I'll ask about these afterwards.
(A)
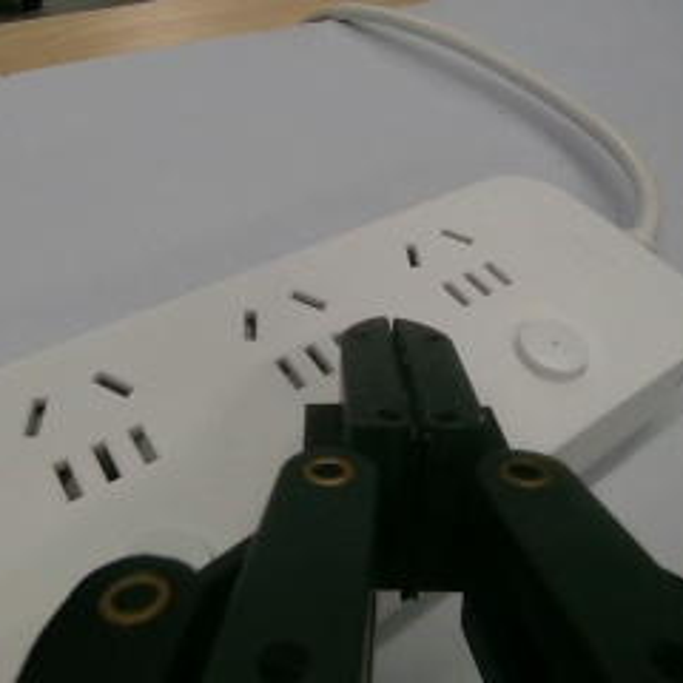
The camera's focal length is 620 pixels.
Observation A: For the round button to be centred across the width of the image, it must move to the left.
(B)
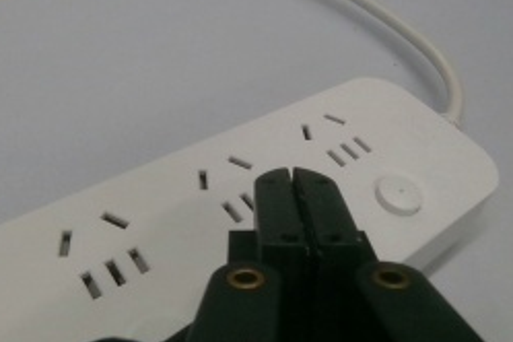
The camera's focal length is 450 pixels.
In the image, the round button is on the right.
